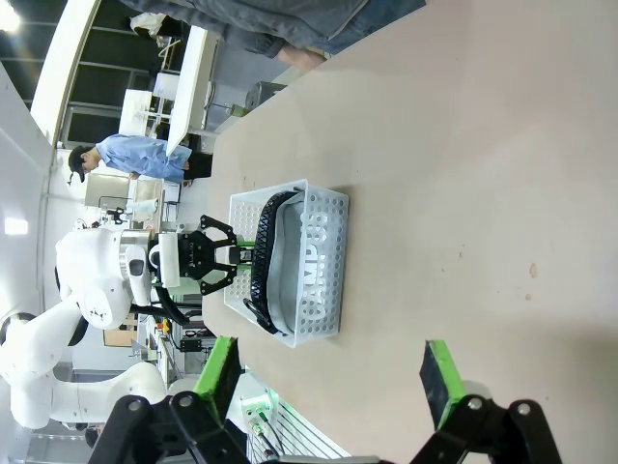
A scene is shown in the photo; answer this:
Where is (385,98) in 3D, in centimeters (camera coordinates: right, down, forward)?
(9.7, -18.0, 41.8)

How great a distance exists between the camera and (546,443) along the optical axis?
0.222 ft

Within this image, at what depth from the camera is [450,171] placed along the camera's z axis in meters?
0.33

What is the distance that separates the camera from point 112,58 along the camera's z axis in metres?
4.16

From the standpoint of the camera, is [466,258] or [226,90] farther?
[226,90]

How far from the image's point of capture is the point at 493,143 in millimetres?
286

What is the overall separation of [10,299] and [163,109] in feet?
10.12

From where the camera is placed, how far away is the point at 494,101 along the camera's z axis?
28.4cm

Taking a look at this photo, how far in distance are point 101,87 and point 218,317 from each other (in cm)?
495.2

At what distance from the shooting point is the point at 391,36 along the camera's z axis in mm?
408

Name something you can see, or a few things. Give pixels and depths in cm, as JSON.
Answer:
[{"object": "basket", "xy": [326, 247], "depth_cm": 45.6}]

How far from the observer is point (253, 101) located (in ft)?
7.11

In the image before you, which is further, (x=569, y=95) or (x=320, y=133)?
(x=320, y=133)

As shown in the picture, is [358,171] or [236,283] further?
[236,283]

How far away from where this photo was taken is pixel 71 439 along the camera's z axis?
3115 millimetres

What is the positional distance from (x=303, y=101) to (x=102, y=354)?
5177 millimetres

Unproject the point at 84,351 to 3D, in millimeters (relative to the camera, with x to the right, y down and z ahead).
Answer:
(-3290, 1644, 4191)

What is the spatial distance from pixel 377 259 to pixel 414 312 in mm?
85
